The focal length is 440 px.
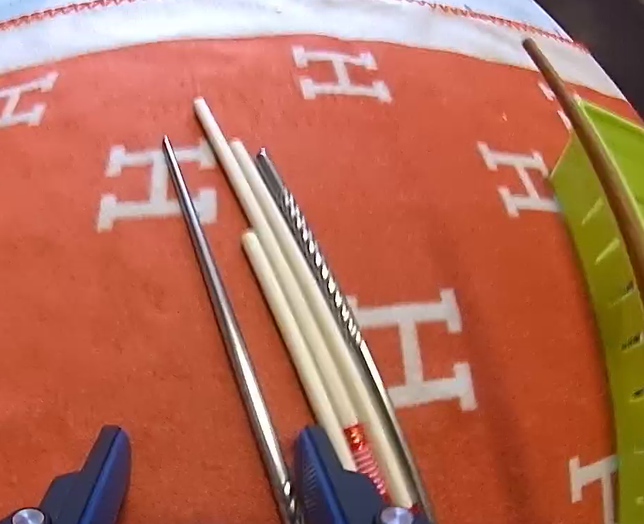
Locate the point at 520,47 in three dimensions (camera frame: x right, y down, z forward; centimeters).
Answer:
(16.4, -16.8, 28.7)

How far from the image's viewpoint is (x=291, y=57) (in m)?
0.216

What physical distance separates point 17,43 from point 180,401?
0.829 ft

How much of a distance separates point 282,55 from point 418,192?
105mm

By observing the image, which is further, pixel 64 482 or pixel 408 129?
pixel 408 129

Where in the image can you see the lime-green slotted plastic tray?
(615,297)

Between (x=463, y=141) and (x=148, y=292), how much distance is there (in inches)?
6.35

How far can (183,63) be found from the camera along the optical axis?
20.2cm

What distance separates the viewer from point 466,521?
0.385 feet

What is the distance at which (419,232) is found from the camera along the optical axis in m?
0.168

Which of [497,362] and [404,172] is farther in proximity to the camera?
[404,172]

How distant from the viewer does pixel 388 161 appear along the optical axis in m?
0.185

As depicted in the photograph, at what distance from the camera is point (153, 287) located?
0.137 metres

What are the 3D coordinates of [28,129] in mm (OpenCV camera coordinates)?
(-133, -69, 166)

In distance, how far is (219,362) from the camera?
129mm

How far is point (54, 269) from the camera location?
134mm

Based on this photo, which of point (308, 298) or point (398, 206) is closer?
point (308, 298)

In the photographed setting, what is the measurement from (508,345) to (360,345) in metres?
0.060
